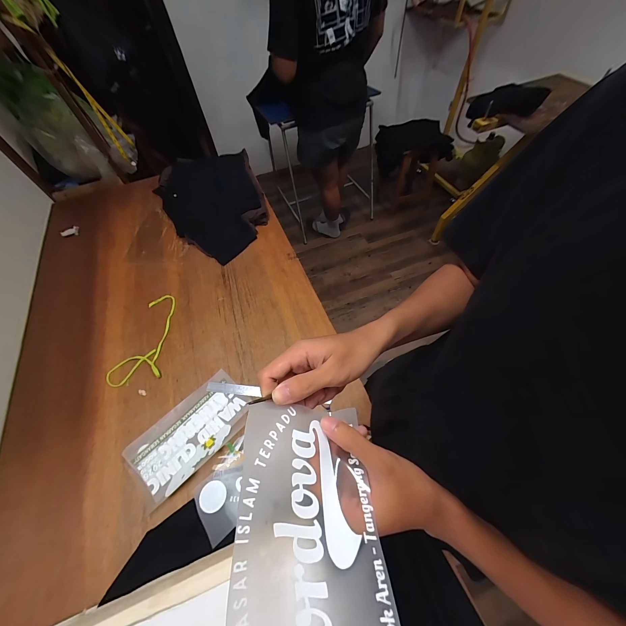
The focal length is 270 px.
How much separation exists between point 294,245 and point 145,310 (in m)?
1.378

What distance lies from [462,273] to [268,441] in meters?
0.349

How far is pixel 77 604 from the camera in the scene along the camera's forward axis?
49.6 centimetres

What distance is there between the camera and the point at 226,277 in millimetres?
919

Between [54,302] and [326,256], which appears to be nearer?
[54,302]

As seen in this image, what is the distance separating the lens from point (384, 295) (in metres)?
1.804

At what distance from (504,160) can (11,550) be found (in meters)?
2.583

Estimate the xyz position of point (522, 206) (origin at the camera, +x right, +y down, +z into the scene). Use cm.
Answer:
(23.3, -11.9, 29.7)

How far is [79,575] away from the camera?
52.6cm

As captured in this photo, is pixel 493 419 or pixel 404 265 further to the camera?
pixel 404 265

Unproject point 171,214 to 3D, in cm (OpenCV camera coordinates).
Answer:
(-57.4, -40.3, 108.7)

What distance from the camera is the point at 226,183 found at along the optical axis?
3.469 feet

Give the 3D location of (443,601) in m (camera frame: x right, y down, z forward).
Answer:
(0.239, 0.530, 0.491)

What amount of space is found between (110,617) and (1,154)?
1.568 m

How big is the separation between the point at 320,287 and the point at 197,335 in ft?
3.748

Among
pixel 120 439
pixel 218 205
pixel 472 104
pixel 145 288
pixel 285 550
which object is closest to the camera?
pixel 285 550

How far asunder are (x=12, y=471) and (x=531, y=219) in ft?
3.819

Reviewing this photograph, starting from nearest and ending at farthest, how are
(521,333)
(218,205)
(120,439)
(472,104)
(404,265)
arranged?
(521,333)
(120,439)
(218,205)
(472,104)
(404,265)

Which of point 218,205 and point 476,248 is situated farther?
point 218,205

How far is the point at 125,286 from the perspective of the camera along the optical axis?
3.031 feet

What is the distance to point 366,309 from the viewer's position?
5.686ft

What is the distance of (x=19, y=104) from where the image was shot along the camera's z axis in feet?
3.635

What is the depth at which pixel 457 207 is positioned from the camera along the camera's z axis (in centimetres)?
180.7
